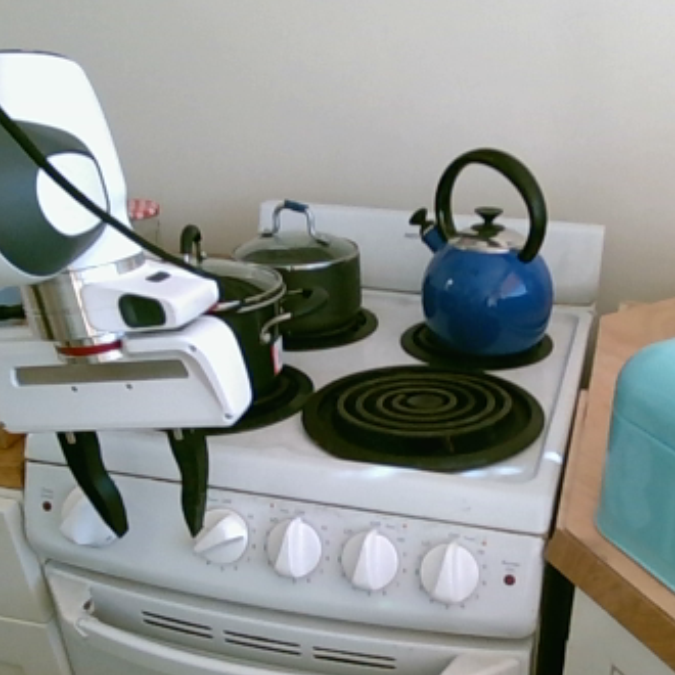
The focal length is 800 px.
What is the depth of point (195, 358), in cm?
55.7
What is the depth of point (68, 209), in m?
0.457
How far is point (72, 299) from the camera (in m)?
0.531
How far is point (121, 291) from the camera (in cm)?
53.2
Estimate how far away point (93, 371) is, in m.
0.583
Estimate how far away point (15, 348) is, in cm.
58.3
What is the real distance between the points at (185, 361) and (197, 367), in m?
0.010
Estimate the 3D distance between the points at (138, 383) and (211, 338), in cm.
6.9
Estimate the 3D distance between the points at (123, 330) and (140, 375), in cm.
4.2
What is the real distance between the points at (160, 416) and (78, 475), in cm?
10.2
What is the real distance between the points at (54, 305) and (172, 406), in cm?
10.2
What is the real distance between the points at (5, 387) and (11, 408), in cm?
1.6
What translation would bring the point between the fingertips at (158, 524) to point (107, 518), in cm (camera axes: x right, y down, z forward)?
-3.9, -0.6, -0.7
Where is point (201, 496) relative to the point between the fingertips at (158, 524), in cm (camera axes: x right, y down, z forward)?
4.3, -2.5, -2.7
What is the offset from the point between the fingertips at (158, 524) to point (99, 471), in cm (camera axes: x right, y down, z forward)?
-4.2, -4.4, -1.6
